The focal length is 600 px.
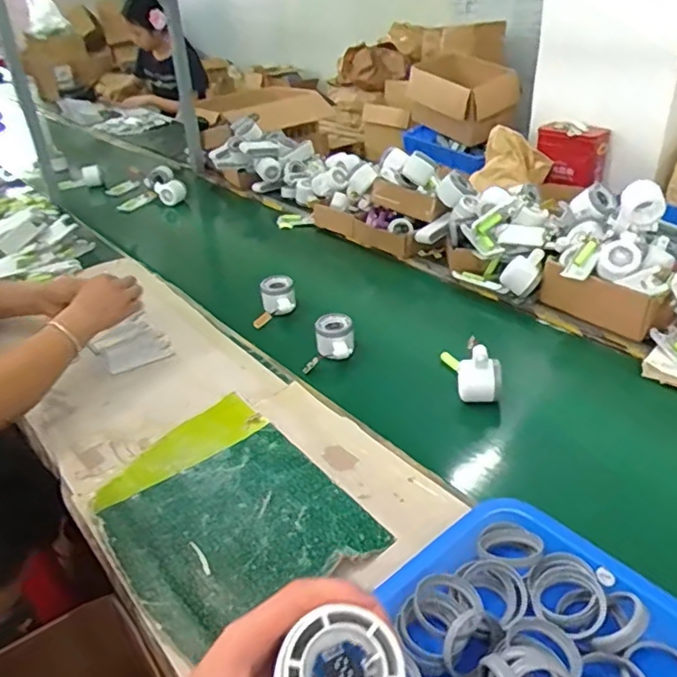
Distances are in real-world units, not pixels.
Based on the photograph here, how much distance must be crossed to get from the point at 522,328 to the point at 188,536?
2.216 ft

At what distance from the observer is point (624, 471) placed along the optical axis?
0.947 m

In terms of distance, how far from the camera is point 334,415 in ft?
2.677

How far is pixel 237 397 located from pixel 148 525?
0.758 ft

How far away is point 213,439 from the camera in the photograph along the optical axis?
31.21 inches

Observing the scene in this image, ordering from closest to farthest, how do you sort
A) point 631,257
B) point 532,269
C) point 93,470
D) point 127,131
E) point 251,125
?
1. point 93,470
2. point 631,257
3. point 532,269
4. point 251,125
5. point 127,131

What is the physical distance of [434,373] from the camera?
1259mm

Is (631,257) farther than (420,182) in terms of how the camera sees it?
No

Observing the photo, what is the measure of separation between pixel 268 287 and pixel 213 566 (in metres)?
0.547

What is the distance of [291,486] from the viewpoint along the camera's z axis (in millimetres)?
715

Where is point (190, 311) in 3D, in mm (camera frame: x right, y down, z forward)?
(-266, -49, 1090)

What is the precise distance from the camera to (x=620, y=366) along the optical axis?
0.903 metres

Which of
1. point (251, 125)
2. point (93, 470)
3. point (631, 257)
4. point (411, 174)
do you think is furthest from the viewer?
point (251, 125)

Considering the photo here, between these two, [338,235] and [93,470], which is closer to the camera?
[93,470]

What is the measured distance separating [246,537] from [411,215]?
33.93 inches

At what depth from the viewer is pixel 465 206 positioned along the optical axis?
1.174 m

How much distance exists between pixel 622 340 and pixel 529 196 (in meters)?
0.324

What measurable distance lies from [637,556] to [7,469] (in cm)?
89.7

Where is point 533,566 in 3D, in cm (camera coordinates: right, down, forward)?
(18.2, 21.3, 56.4)

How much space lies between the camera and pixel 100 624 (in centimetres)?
107.1

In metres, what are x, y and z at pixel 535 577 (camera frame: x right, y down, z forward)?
(0.182, 0.221, 0.558)

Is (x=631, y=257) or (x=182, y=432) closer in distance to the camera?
(x=182, y=432)

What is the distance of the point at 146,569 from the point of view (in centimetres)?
62.4
